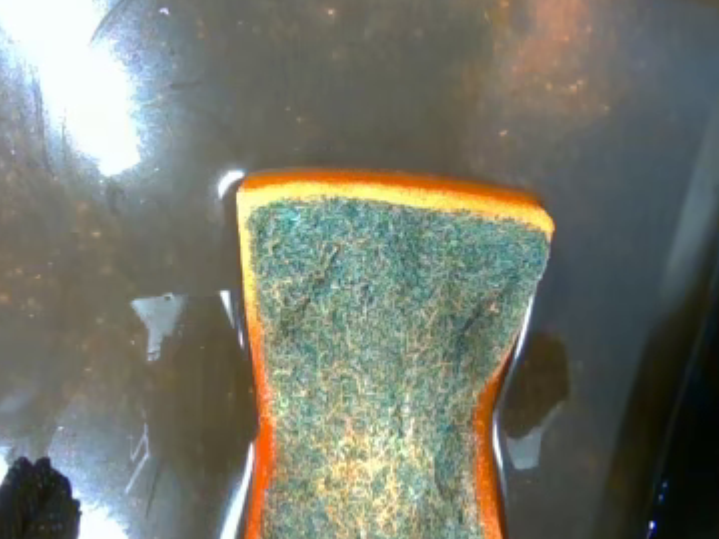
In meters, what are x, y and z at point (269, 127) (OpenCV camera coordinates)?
(-0.017, -0.027, 0.125)

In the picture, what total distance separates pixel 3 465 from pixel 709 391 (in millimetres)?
142

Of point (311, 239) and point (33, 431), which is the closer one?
point (311, 239)

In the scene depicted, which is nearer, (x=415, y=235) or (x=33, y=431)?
(x=415, y=235)

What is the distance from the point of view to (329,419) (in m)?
0.115

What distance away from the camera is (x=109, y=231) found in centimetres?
12.6

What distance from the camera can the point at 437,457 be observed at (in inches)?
4.59

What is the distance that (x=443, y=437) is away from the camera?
11.7 centimetres

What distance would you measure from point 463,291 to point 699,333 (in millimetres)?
58

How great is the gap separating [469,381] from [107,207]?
2.96 inches

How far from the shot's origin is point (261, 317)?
11.2cm

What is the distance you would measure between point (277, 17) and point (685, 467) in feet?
0.397

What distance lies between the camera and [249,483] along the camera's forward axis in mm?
130

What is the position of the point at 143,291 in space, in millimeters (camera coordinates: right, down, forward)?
(-41, 4, 128)

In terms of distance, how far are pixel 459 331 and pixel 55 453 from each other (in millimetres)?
83

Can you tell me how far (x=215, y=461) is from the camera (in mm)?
132

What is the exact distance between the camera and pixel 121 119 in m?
0.124

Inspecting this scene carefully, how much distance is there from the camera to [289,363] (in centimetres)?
11.4

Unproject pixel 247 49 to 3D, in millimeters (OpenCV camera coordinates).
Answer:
(-21, -41, 124)
